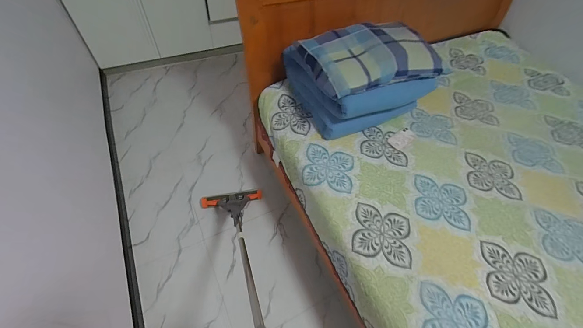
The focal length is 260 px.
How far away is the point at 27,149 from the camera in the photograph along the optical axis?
2.995ft

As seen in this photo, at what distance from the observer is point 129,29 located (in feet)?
6.00

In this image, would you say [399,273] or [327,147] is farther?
[327,147]

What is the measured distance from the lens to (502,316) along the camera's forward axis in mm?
807

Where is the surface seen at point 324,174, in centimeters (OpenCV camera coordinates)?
(12.9, 4.1, 104.5)

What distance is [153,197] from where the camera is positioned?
57.98 inches

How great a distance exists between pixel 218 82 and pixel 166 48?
1.431 feet

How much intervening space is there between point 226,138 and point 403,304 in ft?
4.52

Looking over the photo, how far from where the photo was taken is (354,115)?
3.374 feet

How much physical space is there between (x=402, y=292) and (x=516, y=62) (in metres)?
1.36

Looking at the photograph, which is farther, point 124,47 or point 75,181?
point 124,47

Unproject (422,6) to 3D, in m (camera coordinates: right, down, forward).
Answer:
(0.647, -0.779, 1.306)

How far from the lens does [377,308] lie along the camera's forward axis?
813mm

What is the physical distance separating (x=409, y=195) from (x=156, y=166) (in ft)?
4.55

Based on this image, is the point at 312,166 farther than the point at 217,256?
No

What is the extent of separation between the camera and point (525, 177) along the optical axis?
1.18 meters

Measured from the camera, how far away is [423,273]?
34.01 inches

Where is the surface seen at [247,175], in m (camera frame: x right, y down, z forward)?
(-0.271, 0.071, 1.613)

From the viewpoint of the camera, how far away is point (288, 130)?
1162mm

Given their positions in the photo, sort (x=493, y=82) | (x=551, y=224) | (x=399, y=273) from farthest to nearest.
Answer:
(x=493, y=82)
(x=551, y=224)
(x=399, y=273)

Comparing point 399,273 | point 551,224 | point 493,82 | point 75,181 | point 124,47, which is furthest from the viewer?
point 124,47

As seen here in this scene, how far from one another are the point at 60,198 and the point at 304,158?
947 mm

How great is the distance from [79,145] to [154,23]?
1.12 m
